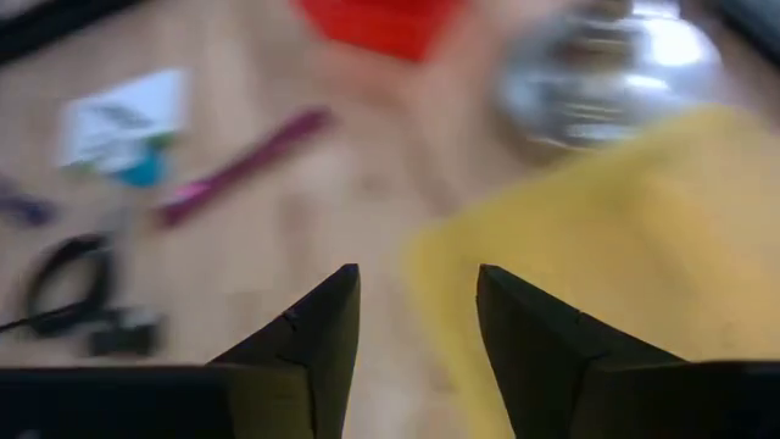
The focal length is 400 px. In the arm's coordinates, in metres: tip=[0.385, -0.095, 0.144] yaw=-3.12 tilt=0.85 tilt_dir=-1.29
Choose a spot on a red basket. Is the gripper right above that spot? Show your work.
Red basket: at (391, 26)
Spot straight below the gripper: (473, 356)
Offset right in the picture ≈ -0.036 m
Offset up in the picture ≈ 0.240 m
Picture right, in the arm's axes = (cos(yaw), sin(yaw)) = (cos(-3.12), sin(-3.12)) = (-1.000, -0.022)
Picture up, in the arm's axes = (-sin(yaw), cos(yaw)) = (0.022, -1.000)
Move = offset right × picture right + offset up × picture up = -0.036 × (-1.000, -0.022) + 0.240 × (0.022, -1.000) = (0.041, -0.239) m
Goal = tip + move = (0.385, -0.095) + (0.041, -0.239) = (0.426, -0.334) m
Length of the move = √(0.041² + (-0.239)²) = 0.242 m
Lined up (within 0.02 m)? 0.242 ≥ 0.02, so no
